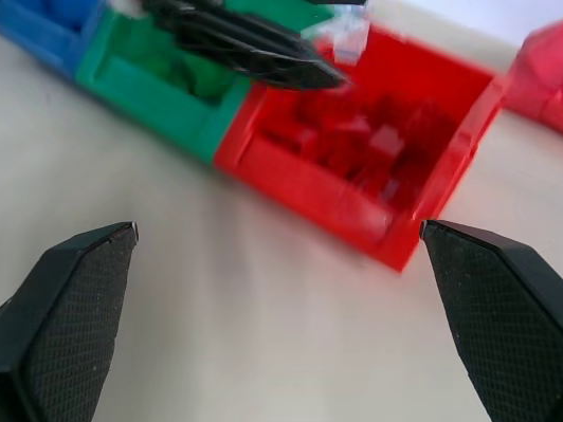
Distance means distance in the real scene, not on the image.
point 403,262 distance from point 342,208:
4.5 centimetres
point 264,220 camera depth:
25.6 centimetres
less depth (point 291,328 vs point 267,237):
point 291,328
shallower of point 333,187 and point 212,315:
point 212,315
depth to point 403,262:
23.5 centimetres
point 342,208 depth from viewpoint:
24.5 centimetres
